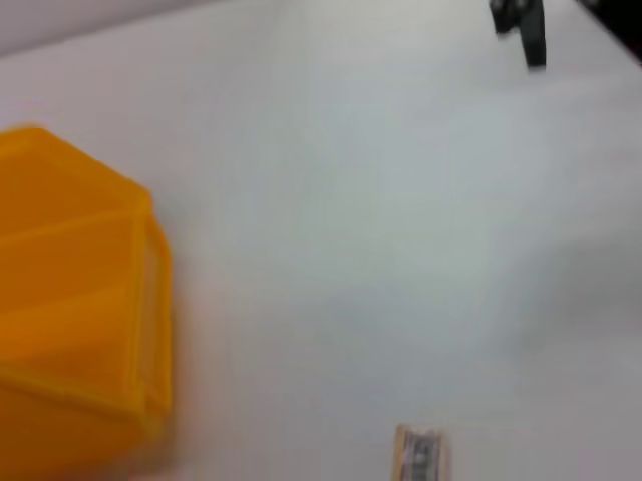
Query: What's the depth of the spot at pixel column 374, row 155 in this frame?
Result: Roughly 0.417 meters.
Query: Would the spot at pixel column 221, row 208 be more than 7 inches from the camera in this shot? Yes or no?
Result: Yes.
